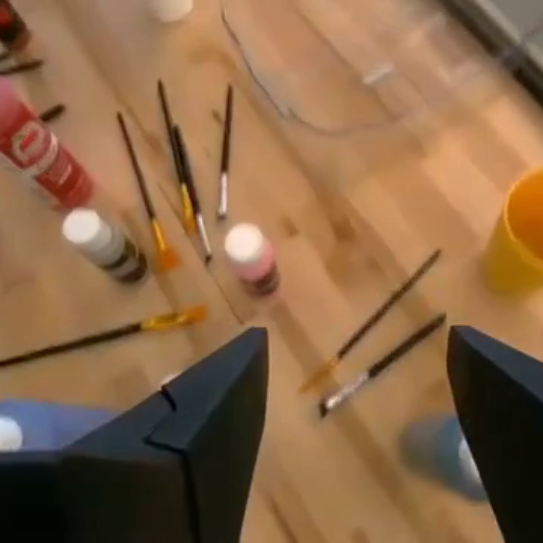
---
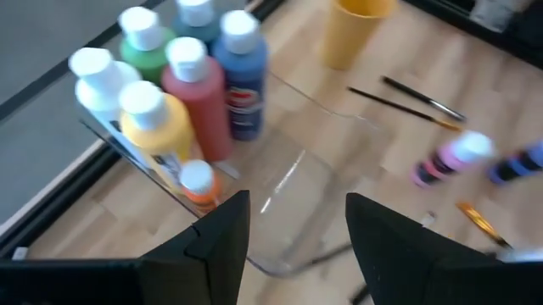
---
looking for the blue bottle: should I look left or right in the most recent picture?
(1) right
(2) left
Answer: 1
